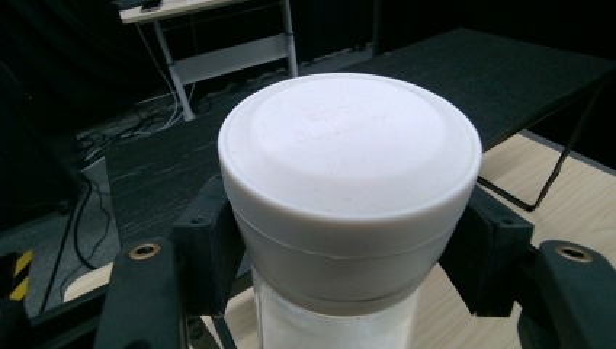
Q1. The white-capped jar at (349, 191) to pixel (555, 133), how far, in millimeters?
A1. ~768 millimeters

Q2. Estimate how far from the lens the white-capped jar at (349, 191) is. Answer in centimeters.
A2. Roughly 5.8 centimeters.

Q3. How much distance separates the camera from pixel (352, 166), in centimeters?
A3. Around 6.3 centimeters.

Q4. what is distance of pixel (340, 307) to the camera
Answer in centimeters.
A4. It's roughly 7.1 centimeters from the lens.

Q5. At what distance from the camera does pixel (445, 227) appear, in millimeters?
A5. Estimated at 63 millimeters.

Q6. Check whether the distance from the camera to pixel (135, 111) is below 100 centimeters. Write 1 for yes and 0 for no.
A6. 0

